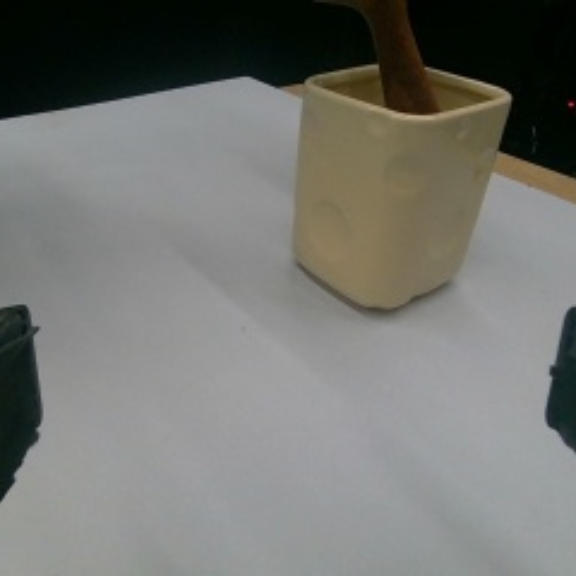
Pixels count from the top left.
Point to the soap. no soap visible
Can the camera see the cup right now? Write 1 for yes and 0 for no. 1
